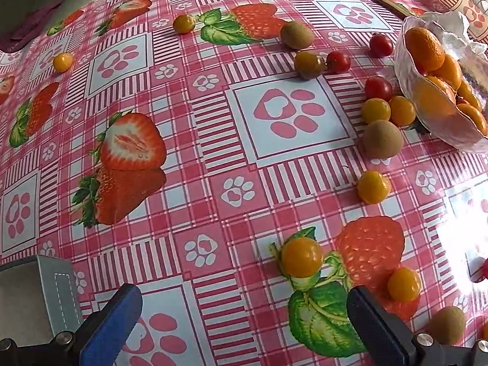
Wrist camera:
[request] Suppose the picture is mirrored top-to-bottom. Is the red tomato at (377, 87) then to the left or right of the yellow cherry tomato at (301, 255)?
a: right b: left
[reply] a
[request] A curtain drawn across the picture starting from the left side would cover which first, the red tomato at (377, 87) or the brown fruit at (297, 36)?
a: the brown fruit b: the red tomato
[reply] a
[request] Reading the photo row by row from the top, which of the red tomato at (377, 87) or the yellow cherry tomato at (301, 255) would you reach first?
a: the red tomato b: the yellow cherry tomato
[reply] a
